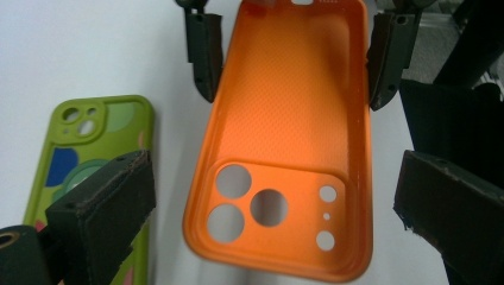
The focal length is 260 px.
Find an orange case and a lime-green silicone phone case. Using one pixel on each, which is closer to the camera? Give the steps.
Orange case: pixel (288, 131), depth ≈ 13.4 cm
Lime-green silicone phone case: pixel (100, 127), depth ≈ 19.2 cm
Depths: 13.4 < 19.2
Closer to the camera: orange case
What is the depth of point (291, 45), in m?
0.154
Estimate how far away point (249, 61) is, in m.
0.152
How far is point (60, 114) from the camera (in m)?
0.195
